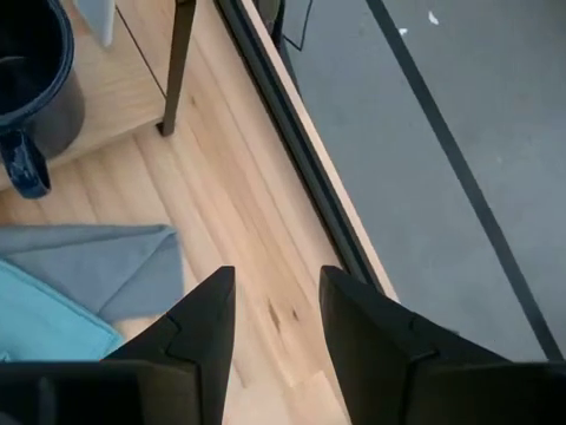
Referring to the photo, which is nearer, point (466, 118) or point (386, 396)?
point (386, 396)

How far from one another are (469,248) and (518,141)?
1.827ft

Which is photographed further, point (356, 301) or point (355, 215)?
point (355, 215)

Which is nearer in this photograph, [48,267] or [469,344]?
[469,344]

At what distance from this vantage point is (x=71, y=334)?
0.926 feet

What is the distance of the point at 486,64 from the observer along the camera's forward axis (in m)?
1.75

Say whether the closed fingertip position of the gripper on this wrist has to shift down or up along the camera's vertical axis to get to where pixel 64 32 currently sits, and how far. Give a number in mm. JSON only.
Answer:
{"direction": "up", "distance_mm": 121}

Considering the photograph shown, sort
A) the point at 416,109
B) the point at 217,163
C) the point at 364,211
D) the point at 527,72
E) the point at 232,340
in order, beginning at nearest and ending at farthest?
1. the point at 232,340
2. the point at 217,163
3. the point at 364,211
4. the point at 416,109
5. the point at 527,72

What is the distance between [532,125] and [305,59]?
1.08 metres

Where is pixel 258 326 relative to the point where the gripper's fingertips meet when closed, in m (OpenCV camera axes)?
(-0.023, 0.085, 0.241)

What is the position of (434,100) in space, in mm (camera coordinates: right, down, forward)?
(606, -450, 1610)

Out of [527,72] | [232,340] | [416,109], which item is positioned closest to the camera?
[232,340]

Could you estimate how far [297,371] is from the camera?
0.36 metres

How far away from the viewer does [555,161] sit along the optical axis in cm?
179.1

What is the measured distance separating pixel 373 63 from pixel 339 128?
0.33 meters

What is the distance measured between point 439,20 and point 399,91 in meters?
0.42

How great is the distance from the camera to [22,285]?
273mm

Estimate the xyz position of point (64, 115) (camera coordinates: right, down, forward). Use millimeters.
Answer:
(-140, -62, 232)

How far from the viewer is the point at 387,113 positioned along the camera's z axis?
59.72 inches

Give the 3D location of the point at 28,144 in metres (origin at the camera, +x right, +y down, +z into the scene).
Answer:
(-0.150, -0.040, 0.212)

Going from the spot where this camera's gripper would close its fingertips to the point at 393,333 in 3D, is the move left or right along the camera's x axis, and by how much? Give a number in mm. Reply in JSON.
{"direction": "right", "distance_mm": 20}

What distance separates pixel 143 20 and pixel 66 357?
0.30 m

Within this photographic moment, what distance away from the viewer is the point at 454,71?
5.498 feet

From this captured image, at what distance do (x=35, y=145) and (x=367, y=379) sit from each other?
237 millimetres

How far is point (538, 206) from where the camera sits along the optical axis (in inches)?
67.55

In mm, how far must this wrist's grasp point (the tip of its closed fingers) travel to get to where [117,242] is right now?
241

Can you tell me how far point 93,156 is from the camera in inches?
12.81
